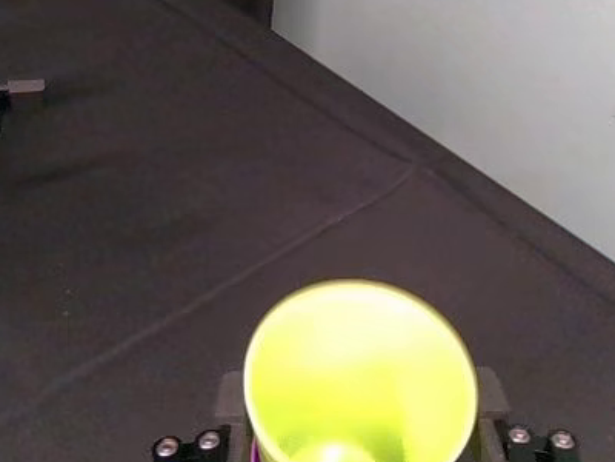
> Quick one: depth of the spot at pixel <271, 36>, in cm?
59
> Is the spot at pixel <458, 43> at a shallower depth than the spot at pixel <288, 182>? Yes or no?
No.
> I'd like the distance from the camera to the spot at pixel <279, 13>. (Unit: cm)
102
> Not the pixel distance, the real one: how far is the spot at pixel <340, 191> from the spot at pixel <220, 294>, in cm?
13
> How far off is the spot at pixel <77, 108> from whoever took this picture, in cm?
48
